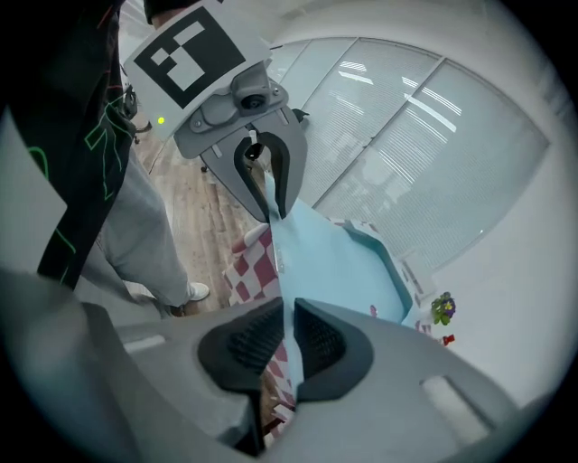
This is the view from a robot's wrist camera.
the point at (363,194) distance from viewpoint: 1036 mm.
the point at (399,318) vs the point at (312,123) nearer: The point at (399,318).
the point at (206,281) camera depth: 759 mm.
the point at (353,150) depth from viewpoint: 1052 mm.
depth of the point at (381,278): 341 mm.
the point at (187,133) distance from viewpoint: 82 mm.
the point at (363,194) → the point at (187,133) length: 1203 mm.
